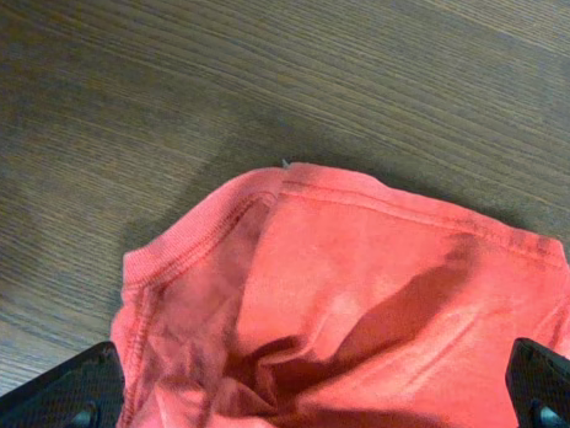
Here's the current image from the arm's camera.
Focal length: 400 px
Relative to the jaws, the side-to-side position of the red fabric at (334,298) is 9 millimeters to the right.
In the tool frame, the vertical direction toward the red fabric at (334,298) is down.
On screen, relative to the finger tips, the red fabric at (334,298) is higher.
